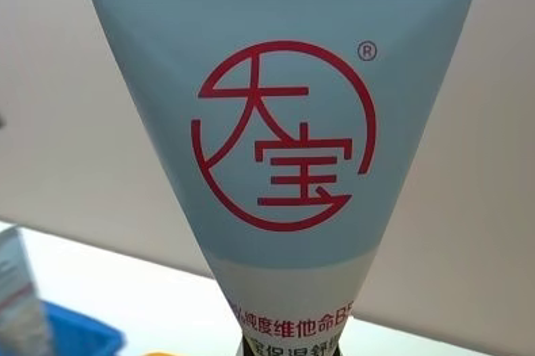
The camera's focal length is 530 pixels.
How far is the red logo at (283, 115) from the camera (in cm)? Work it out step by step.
Physical size ≈ 3.7 cm
Edge pixels: (283, 41), (283, 230)
Size in pixels = 230 − 41 = 189 px
Depth = focal length × physical size / size in pixels = 530 × 3.7 / 189 = 10.4 cm
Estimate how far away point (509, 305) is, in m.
0.498
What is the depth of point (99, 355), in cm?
45.1
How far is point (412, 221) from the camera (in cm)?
49.9
